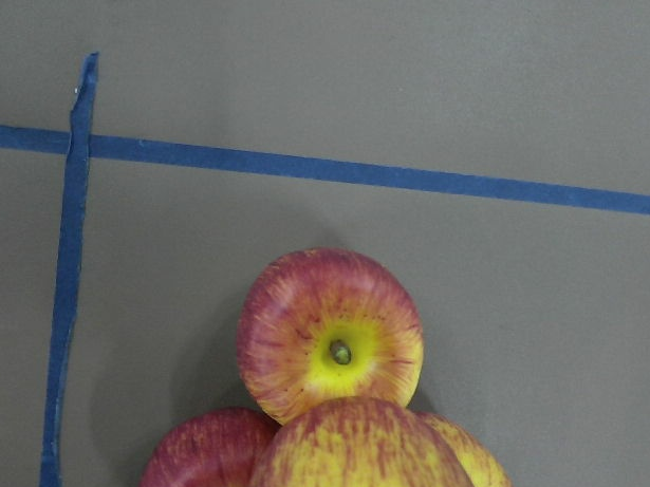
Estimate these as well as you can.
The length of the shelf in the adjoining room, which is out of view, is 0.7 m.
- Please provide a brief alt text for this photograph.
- Cluster of apples on a grey surface
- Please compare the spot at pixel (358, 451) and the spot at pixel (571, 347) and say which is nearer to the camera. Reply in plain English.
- It's the spot at pixel (358, 451).
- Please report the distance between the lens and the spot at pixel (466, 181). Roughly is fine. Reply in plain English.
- The depth is 23 centimeters.
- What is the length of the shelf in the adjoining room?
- The shelf in the adjoining room is 0.7 m long.
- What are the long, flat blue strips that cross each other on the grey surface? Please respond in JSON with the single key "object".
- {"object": "tape"}
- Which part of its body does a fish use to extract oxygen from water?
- A fish generally uses its gills to extract oxygen from water.
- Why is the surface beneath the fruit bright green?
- The surface beneath the fruit is not bright green; it is grey.
